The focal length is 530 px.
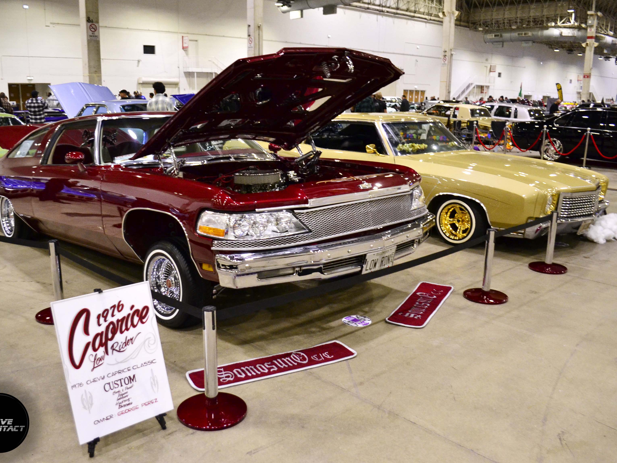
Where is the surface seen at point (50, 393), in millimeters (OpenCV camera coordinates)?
(-1490, 933, 3023)

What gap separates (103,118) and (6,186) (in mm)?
1797

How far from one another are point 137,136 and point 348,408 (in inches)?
117

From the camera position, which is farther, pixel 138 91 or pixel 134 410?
pixel 138 91

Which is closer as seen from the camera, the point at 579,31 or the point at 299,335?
the point at 299,335

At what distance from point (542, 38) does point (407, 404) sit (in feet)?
130

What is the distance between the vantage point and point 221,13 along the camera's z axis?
1017 inches

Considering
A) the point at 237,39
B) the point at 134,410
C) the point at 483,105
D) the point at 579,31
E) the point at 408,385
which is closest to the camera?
the point at 134,410

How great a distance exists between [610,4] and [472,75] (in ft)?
38.0

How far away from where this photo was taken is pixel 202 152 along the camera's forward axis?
4.66 metres

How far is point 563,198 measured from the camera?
18.4ft

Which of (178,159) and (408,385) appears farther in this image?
(178,159)

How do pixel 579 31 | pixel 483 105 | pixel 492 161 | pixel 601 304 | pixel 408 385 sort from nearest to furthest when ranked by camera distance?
pixel 408 385
pixel 601 304
pixel 492 161
pixel 483 105
pixel 579 31

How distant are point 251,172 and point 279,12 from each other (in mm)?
26308

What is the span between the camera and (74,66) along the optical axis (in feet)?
73.0

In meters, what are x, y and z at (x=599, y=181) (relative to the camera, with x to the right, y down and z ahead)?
(3.36, -0.58, 6.18)

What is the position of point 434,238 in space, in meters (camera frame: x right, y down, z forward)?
(1.56, 0.09, 6.57)

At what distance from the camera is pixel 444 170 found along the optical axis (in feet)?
19.9

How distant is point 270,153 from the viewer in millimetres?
5055

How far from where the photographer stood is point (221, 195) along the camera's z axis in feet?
10.7

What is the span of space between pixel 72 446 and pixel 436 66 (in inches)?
1489

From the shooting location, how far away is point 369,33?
31844 mm

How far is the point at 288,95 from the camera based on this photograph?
438cm
